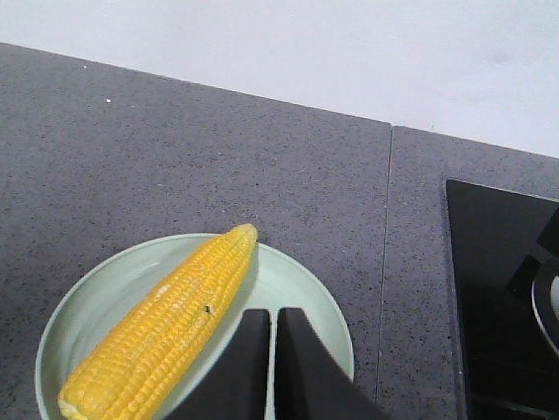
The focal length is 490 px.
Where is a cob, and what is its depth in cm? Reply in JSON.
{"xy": [113, 393], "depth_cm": 26.0}
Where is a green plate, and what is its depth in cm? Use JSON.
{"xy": [278, 282], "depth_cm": 37.7}
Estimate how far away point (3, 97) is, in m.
0.548
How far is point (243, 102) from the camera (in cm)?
60.0
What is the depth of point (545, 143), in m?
0.581
